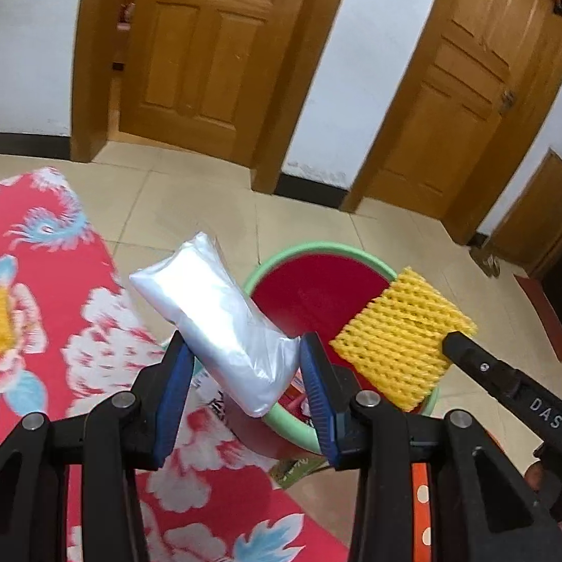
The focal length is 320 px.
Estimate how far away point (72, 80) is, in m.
1.003
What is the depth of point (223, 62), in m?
1.247
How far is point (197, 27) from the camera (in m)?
1.144
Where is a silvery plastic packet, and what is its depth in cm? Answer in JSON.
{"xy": [248, 355], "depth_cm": 10.7}
